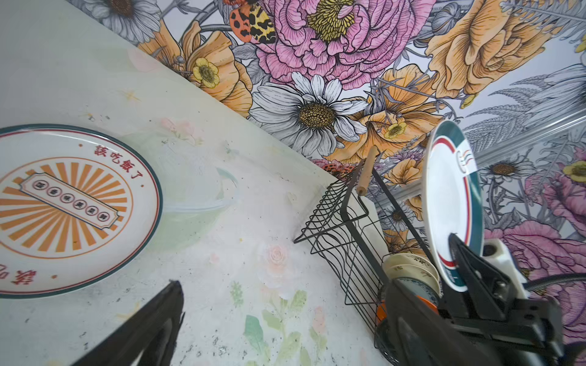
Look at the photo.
Which object has the greater depth, the steep angle seen at (x=450, y=206) or point (x=328, y=155)? Answer: Point (x=328, y=155)
Which object has the greater depth, point (x=449, y=172) or point (x=229, y=185)? Answer: Point (x=229, y=185)
Which object has the greater depth, point (x=145, y=60) or point (x=46, y=59)? Answer: Point (x=145, y=60)
Which object has the greater depth, point (x=309, y=213) or point (x=441, y=245)? Answer: Point (x=309, y=213)
distance from point (x=328, y=155) to the steep angle seen at (x=450, y=206)? Answer: 44.6 cm
